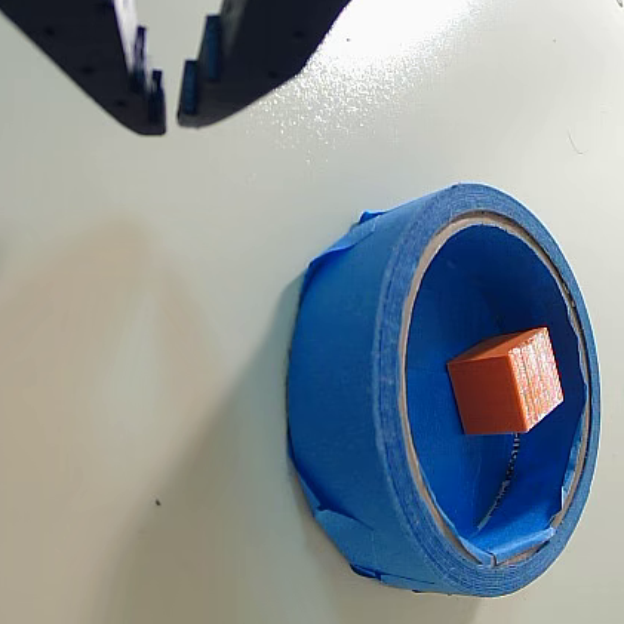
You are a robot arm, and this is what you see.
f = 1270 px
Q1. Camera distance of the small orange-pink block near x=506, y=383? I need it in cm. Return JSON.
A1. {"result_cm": 18}

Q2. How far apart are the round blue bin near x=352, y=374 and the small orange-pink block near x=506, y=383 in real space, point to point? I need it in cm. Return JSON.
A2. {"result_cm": 3}

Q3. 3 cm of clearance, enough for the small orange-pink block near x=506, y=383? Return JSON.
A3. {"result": true}

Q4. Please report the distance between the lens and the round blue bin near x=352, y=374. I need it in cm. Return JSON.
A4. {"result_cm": 16}

